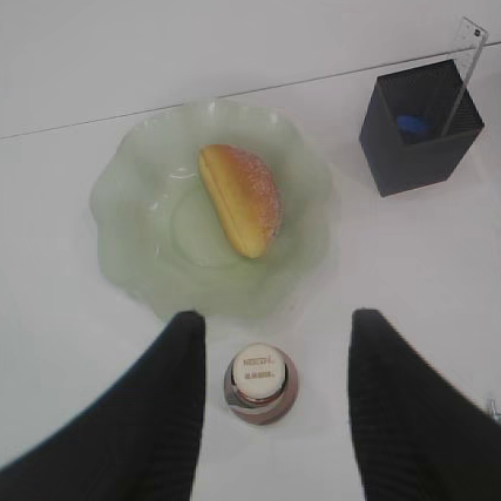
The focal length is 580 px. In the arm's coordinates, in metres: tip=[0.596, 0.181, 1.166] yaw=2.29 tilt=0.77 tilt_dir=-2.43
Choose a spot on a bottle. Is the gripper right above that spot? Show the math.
Bottle: pixel (261, 381)
Going straight down, the gripper lands at: (267, 419)
Error right in the image ≈ -0.005 m
Error up in the image ≈ 0.017 m
Image right, in the arm's axes = (cos(yaw), sin(yaw)) = (cos(2.29), sin(2.29)) = (-0.659, 0.752)
Image up, in the arm's axes = (-sin(yaw), cos(yaw)) = (-0.752, -0.659)
Move = error right * image right + error up * image up = -0.005 * (-0.659, 0.752) + 0.017 * (-0.752, -0.659) = (-0.009, -0.015) m
Target = tip + move = (0.596, 0.181) + (-0.009, -0.015) = (0.587, 0.166) m
Length of the move = sqrt((-0.009)^2 + (-0.015)^2) = 0.017 m
Lined up (within 0.02 m)? 0.017 < 0.02, so yes
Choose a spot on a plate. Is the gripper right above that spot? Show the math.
Plate: pixel (131, 221)
Going straight down, the gripper lands at: (267, 419)
Error right in the image ≈ -0.127 m
Error up in the image ≈ 0.171 m
Image right, in the arm's axes = (cos(yaw), sin(yaw)) = (cos(2.29), sin(2.29)) = (-0.659, 0.752)
Image up, in the arm's axes = (-sin(yaw), cos(yaw)) = (-0.752, -0.659)
Move = error right * image right + error up * image up = -0.127 * (-0.659, 0.752) + 0.171 * (-0.752, -0.659) = (-0.045, -0.208) m
Target = tip + move = (0.596, 0.181) + (-0.045, -0.208) = (0.551, -0.027) m
Length of the move = sqrt((-0.045)^2 + (-0.208)^2) = 0.213 m
Lined up (within 0.02 m)? 0.213 >= 0.02, so no
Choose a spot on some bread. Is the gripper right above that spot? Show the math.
Bread: pixel (239, 200)
Going straight down, the gripper lands at: (267, 419)
Error right in the image ≈ -0.026 m
Error up in the image ≈ 0.180 m
Image right, in the arm's axes = (cos(yaw), sin(yaw)) = (cos(2.29), sin(2.29)) = (-0.659, 0.752)
Image up, in the arm's axes = (-sin(yaw), cos(yaw)) = (-0.752, -0.659)
Move = error right * image right + error up * image up = -0.026 * (-0.659, 0.752) + 0.180 * (-0.752, -0.659) = (-0.118, -0.138) m
Target = tip + move = (0.596, 0.181) + (-0.118, -0.138) = (0.478, 0.043) m
Length of the move = sqrt((-0.118)^2 + (-0.138)^2) = 0.182 m
Lined up (within 0.02 m)? 0.182 >= 0.02, so no
